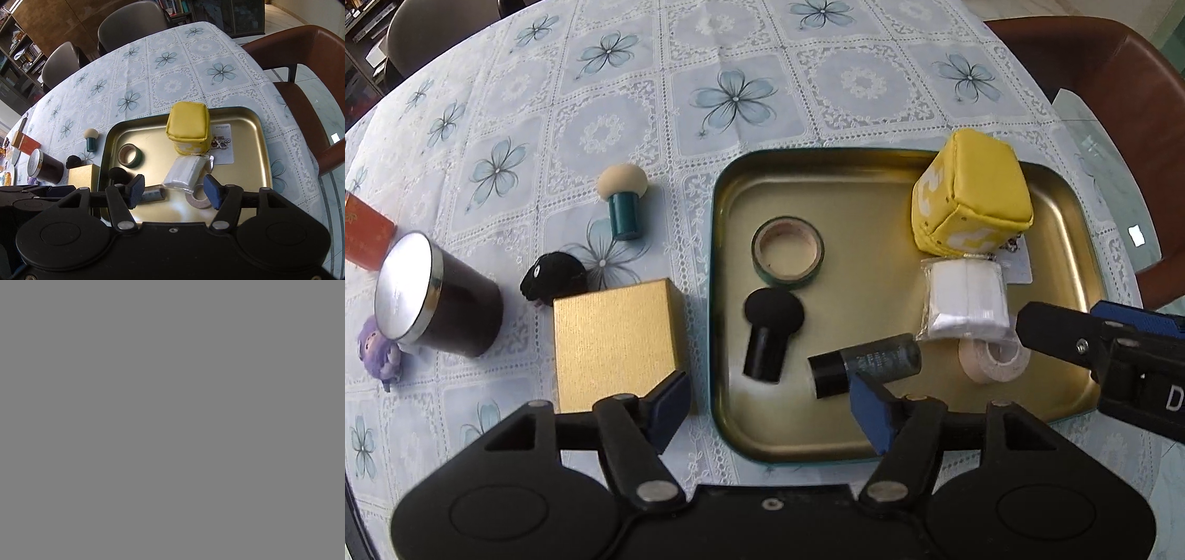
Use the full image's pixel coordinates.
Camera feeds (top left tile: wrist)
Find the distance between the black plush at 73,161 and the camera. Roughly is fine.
34cm
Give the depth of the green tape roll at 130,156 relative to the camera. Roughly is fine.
33cm
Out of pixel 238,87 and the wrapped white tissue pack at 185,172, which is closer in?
The wrapped white tissue pack at 185,172
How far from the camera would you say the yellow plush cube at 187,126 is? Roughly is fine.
24cm
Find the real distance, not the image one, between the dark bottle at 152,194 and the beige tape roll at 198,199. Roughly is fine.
8cm
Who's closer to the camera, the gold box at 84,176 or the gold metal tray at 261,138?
The gold metal tray
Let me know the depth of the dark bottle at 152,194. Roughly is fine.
26cm
